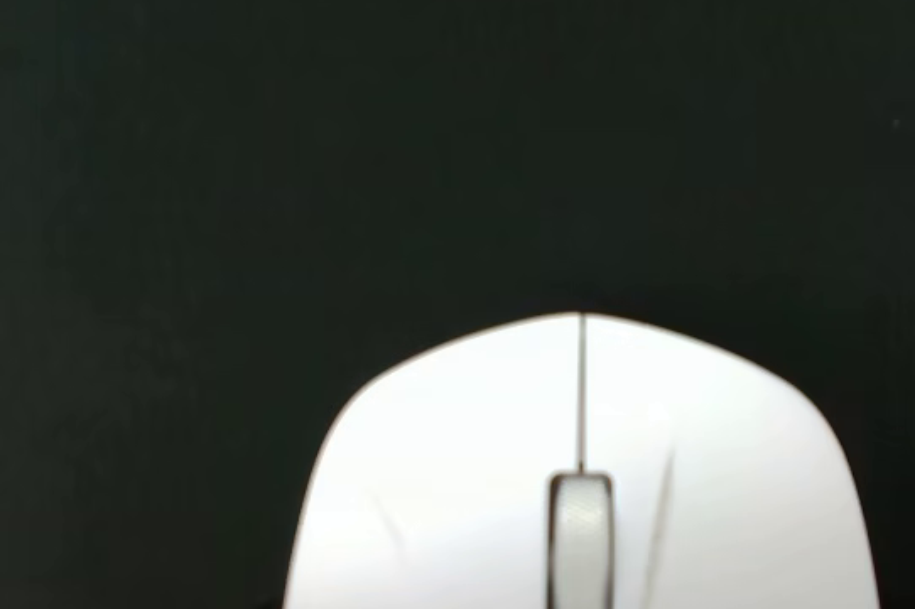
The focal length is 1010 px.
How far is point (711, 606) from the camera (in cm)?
9.8
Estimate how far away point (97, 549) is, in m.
0.13
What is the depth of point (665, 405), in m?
0.10
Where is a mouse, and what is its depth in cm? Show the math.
Position in the image: (579, 562)
Edges: (294, 546), (868, 546)
Span in the image = 868 - 294 = 574 px
Actual span ~ 5.8 cm
Depth = focal length * actual span / span in the image = 1010 * 5.8 / 574 = 10.2 cm
